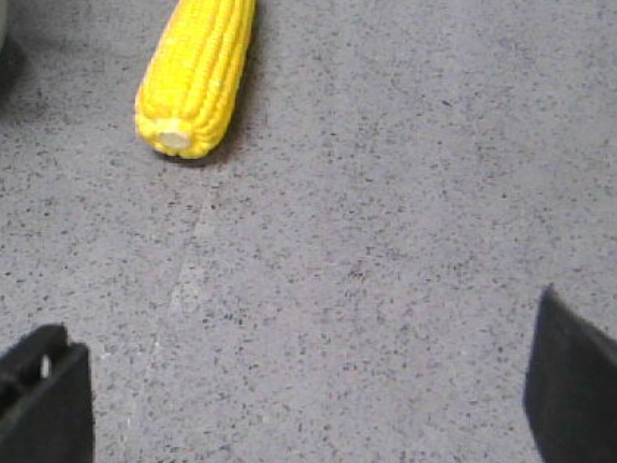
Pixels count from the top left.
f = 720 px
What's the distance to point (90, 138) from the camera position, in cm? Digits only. 40.4
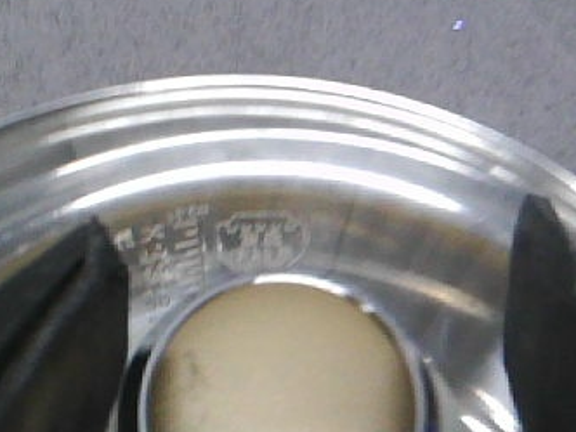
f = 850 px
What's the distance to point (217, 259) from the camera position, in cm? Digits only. 24.7
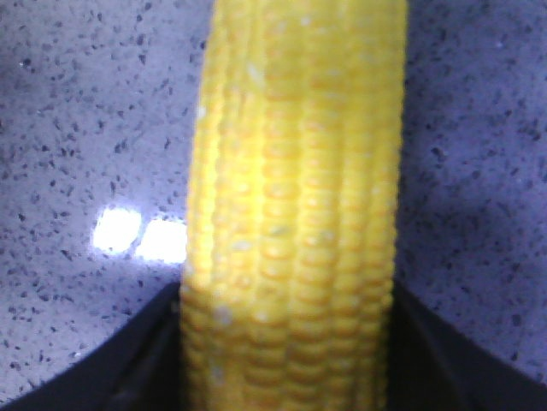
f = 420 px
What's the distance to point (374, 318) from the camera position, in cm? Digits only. 8.5
